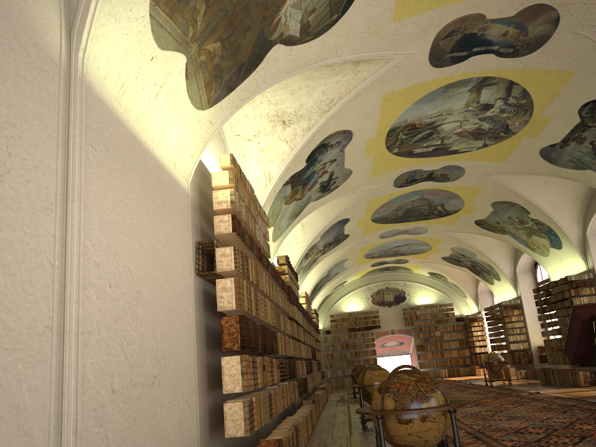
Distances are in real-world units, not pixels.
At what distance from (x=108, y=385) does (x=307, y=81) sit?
24.5 ft

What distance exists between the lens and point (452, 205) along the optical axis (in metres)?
21.1

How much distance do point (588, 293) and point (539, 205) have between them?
11.5 feet

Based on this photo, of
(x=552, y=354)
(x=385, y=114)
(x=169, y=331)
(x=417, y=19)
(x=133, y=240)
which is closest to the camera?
(x=133, y=240)

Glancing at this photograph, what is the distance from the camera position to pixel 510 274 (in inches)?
1042

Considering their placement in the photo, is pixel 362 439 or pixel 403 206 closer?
pixel 362 439

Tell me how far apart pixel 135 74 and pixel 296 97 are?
18.5 feet

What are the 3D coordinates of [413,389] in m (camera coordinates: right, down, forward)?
(1.27, 1.71, 5.67)

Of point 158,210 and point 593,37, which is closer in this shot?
point 158,210

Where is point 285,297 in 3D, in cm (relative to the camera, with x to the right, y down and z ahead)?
(-37, 187, 1511)

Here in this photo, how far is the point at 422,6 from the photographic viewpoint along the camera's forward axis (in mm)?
8872

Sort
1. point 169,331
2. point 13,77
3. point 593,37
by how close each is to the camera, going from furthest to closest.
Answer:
point 593,37 > point 169,331 > point 13,77

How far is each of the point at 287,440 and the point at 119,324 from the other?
3930mm

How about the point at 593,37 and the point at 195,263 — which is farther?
the point at 593,37

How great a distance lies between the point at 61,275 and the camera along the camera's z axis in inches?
151

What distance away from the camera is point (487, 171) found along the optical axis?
678 inches

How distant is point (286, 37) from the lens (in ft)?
25.4

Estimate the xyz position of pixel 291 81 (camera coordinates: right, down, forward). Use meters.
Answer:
(-0.12, -2.92, 9.92)

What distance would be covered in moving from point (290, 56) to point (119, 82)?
3868mm

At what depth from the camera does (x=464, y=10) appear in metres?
9.29

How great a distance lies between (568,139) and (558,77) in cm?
300

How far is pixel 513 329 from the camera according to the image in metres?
25.7

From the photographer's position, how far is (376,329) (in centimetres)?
3532
